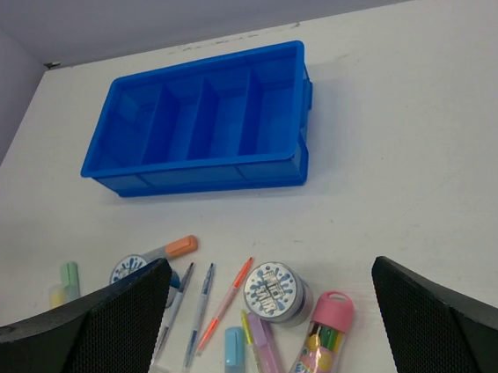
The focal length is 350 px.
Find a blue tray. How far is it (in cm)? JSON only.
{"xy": [217, 122], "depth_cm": 58.9}
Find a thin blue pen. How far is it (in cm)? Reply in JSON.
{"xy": [201, 307], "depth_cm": 46.6}
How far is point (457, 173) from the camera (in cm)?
43.2
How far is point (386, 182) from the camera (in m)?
0.457
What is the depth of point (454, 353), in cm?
8.1
